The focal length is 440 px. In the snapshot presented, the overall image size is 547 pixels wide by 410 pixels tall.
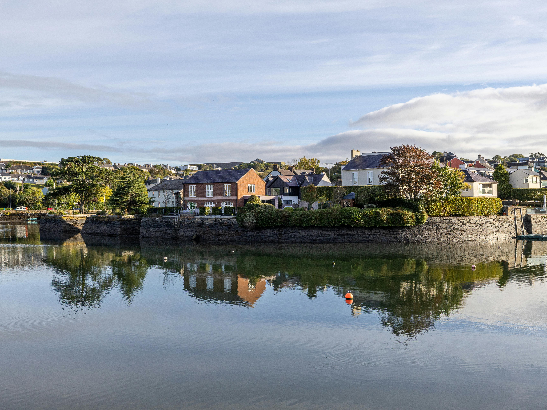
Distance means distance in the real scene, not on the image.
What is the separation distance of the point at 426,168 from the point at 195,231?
26851 millimetres

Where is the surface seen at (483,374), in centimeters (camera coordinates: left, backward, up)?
(-587, -1226, -475)

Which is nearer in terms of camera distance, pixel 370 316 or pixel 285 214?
pixel 370 316

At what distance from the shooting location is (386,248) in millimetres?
40946

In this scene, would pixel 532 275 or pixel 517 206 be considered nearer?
pixel 532 275

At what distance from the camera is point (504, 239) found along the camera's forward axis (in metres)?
49.3

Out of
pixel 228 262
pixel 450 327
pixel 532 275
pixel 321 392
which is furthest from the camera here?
pixel 228 262

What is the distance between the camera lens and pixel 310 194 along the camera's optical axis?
6013 centimetres

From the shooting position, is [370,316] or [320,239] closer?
[370,316]

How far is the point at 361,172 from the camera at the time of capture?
59630 millimetres

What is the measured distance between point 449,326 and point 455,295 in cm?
593

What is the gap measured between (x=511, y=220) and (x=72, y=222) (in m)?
58.9

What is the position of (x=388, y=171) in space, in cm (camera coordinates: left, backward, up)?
(-1257, -4795, 371)

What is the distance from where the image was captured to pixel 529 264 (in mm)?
32325

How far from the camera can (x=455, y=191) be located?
160ft

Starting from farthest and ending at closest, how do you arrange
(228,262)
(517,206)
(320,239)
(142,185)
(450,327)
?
1. (142,185)
2. (517,206)
3. (320,239)
4. (228,262)
5. (450,327)

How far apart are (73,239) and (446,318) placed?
53.3m

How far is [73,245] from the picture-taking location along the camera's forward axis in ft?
166

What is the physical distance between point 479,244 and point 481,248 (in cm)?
367

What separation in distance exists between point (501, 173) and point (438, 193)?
114 ft

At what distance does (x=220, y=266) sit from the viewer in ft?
107

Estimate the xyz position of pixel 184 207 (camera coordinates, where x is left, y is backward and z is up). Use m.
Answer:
(12.73, -61.97, -0.36)

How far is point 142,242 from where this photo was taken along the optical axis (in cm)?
5226
